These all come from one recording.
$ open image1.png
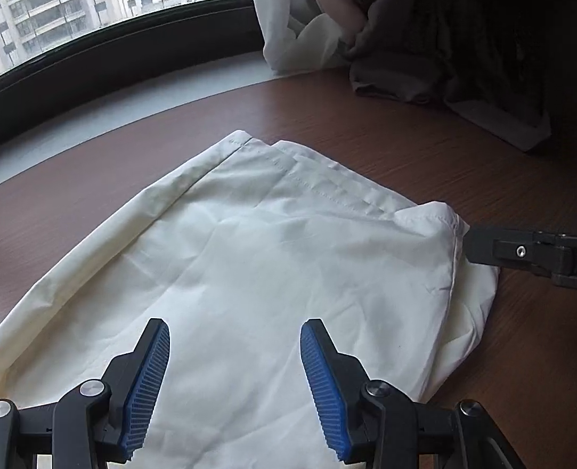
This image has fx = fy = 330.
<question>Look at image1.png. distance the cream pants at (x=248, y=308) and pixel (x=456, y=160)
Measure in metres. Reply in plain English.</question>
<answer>0.260m</answer>
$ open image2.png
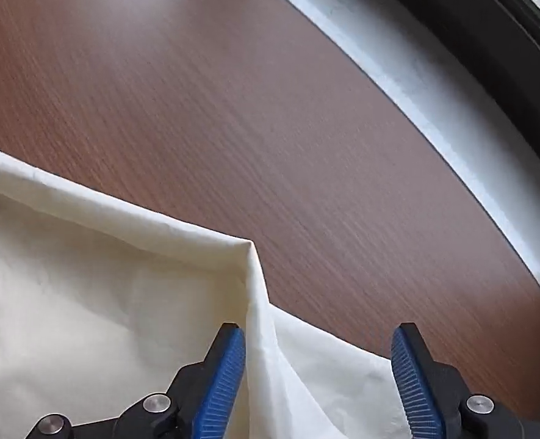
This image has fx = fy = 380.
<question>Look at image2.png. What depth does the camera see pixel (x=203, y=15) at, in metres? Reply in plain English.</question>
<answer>The depth is 0.255m.</answer>
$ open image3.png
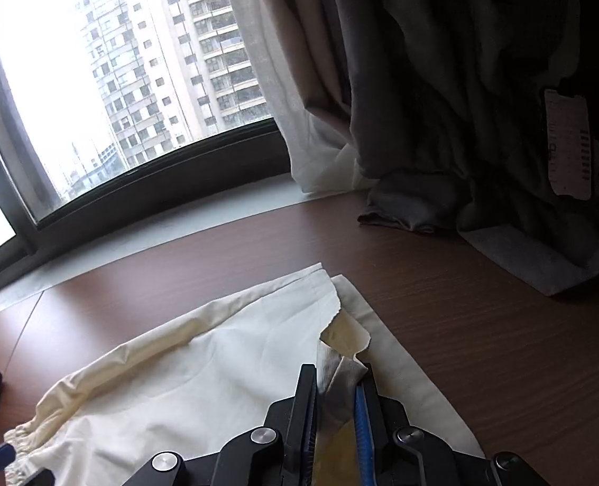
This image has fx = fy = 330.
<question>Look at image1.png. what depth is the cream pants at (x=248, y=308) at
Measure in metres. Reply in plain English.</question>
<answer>Looks like 0.192m.</answer>
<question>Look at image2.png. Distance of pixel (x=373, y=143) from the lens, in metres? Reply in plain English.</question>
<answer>About 0.251m.</answer>
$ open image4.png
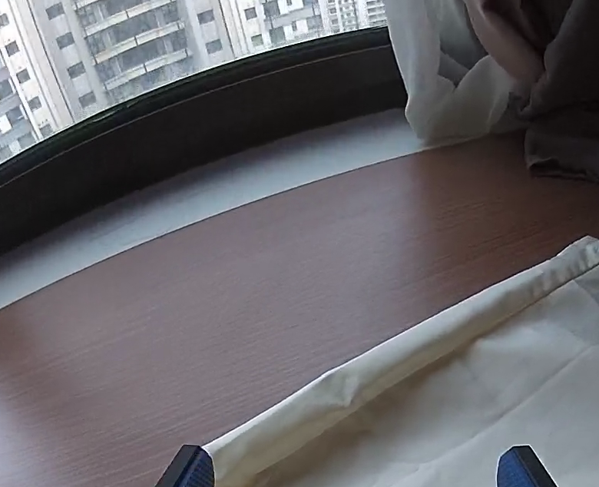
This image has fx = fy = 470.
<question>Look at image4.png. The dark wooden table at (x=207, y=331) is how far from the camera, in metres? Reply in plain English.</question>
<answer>Roughly 0.304m from the viewpoint.</answer>
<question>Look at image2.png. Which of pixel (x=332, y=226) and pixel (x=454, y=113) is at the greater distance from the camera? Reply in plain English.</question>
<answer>Pixel (x=454, y=113), by depth.</answer>
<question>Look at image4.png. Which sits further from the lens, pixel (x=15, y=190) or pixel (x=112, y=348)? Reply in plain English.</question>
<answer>Pixel (x=15, y=190) is further.</answer>
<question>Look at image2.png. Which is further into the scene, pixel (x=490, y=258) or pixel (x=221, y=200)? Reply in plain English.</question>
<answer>Pixel (x=490, y=258) sits farther back.</answer>
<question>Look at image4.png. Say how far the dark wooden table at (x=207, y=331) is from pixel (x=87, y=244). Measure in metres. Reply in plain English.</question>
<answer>My estimate is 0.222m.</answer>
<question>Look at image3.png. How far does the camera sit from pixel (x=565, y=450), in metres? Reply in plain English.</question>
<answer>I'd estimate 0.129m.</answer>
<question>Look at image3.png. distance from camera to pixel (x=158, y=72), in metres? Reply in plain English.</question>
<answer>About 0.469m.</answer>
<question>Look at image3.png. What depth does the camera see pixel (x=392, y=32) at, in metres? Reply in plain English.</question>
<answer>The depth is 0.222m.</answer>
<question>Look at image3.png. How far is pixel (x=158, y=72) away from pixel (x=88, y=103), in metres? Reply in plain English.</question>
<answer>~0.153m</answer>
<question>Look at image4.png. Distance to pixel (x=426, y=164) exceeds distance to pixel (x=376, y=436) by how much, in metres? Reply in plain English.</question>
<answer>Just about 0.205m.</answer>
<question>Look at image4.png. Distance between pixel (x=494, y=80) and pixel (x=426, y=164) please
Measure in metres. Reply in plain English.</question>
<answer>Roughly 0.119m in a straight line.</answer>
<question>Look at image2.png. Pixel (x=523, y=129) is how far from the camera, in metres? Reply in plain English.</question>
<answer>0.300m from the camera.</answer>
